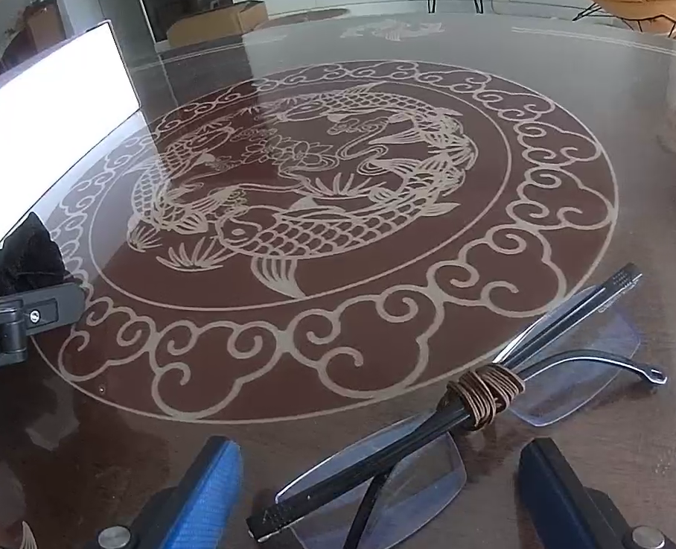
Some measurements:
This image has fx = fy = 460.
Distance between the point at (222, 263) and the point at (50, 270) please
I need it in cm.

Around 9.4 centimetres

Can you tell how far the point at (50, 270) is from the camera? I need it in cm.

Around 20.1 centimetres

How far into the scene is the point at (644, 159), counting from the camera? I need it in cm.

Around 21.0 centimetres

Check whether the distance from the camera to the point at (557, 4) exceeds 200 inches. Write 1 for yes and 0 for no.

0

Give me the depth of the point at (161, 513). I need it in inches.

Around 3.1 inches

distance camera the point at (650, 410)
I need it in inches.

Around 4.5 inches

